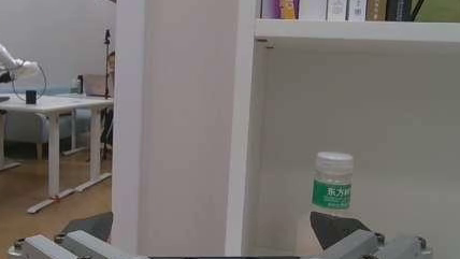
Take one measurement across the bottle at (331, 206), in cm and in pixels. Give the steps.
True span ≈ 4.1 cm
Edges: (312, 201), (349, 211)
Apparent span = √((349 - 312)² + (211 - 201)²) = 38 px
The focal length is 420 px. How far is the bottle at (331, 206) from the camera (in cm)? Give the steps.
Distance = focal length × true span / apparent span = 420 × 4.1 / 38 = 45.3 cm
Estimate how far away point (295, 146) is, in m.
0.682
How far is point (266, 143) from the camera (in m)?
0.690
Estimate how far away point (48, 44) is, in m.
5.466
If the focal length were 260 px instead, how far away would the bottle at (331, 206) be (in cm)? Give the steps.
Distance = focal length × true span / apparent span = 260 × 4.1 / 38 = 28.1 cm
